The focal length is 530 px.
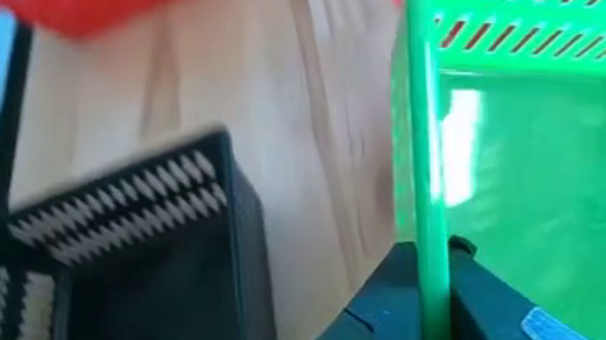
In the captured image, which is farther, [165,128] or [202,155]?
[165,128]

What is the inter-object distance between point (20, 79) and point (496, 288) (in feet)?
1.422

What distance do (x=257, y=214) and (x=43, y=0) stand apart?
9.11 inches

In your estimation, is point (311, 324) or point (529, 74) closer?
point (529, 74)

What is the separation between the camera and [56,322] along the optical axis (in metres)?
0.302

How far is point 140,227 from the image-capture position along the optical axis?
293 mm

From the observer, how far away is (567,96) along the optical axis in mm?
184

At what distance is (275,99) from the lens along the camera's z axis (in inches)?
12.27

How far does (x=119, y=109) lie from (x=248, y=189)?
0.154 metres

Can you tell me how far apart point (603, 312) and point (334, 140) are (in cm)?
15.4

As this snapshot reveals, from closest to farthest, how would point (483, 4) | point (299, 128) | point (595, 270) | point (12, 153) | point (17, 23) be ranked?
point (483, 4) → point (595, 270) → point (299, 128) → point (12, 153) → point (17, 23)

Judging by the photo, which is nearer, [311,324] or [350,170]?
[311,324]

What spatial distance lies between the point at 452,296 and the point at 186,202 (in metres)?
0.214

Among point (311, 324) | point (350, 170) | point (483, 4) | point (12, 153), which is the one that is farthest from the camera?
point (12, 153)

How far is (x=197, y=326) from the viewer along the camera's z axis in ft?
0.880

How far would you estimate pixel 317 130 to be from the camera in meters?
0.289

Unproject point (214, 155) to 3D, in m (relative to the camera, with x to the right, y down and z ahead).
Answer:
(-0.040, -0.007, 0.252)

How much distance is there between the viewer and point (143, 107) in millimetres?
357

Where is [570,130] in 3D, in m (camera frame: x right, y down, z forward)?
(0.097, -0.014, 0.182)

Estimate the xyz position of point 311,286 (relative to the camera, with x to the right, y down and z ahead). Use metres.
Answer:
(0.005, 0.055, 0.252)

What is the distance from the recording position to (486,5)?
0.148 m

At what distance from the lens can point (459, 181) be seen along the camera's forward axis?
0.174 meters

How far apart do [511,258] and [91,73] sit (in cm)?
32.8
